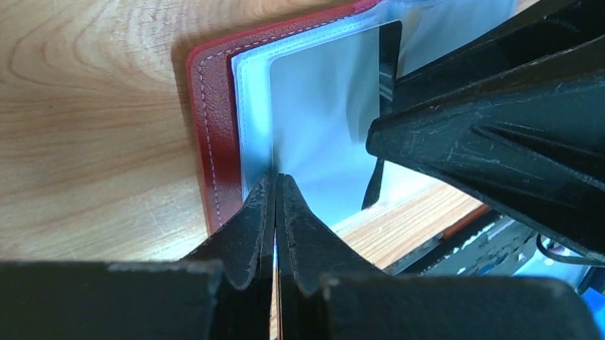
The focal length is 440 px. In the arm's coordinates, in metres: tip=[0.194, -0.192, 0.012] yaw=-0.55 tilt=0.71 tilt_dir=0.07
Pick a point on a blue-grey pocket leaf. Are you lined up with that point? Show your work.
Blue-grey pocket leaf: pixel (318, 108)
Going straight down, the gripper lands at: (260, 170)
Gap right in the picture ≈ 0.017 m
Gap up in the picture ≈ 0.023 m
Picture right, in the arm's axes = (cos(yaw), sin(yaw)) = (cos(-0.55), sin(-0.55)) = (0.853, -0.523)
Picture up, in the arm's axes = (-sin(yaw), cos(yaw)) = (0.523, 0.853)
Move = gap right × picture right + gap up × picture up = 0.017 × (0.853, -0.523) + 0.023 × (0.523, 0.853) = (0.027, 0.011) m
New position = tip + move = (0.194, -0.192) + (0.027, 0.011) = (0.221, -0.181) m
Distance to move = √(0.027² + 0.011²) = 0.029 m
Lined up (within 0.02 m)? 0.029 ≥ 0.02, so no
